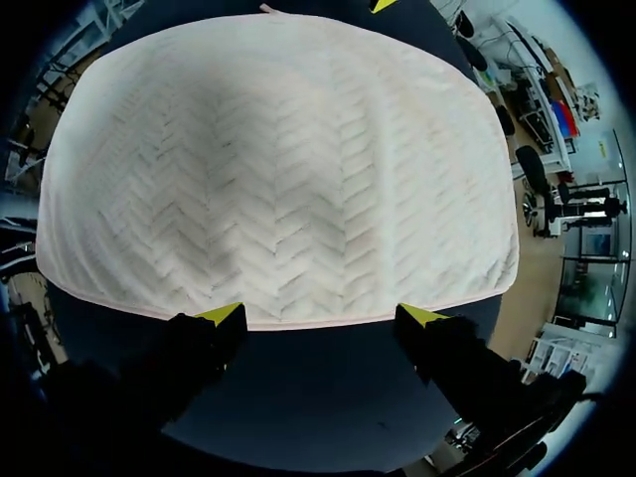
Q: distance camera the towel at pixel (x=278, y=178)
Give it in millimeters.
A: 158 millimeters
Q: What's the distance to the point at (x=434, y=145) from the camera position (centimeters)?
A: 19.0 centimeters
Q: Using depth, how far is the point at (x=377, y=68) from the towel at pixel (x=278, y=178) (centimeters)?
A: 17.9 centimeters
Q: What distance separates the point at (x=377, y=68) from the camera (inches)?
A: 7.0 inches
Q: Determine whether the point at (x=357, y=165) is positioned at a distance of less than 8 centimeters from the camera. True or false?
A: False
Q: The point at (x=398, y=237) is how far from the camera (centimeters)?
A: 17.8 centimeters
